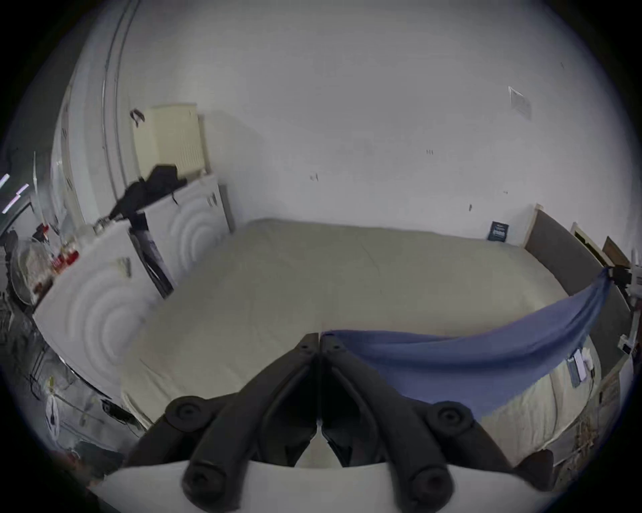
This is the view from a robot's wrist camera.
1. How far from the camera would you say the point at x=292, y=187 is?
42.3 inches
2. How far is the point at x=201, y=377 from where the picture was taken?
14.4 inches
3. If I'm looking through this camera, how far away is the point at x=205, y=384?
13.9 inches
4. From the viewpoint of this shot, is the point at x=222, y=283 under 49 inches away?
yes
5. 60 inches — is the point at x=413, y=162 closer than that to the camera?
yes
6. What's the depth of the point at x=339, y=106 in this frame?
30.2 inches
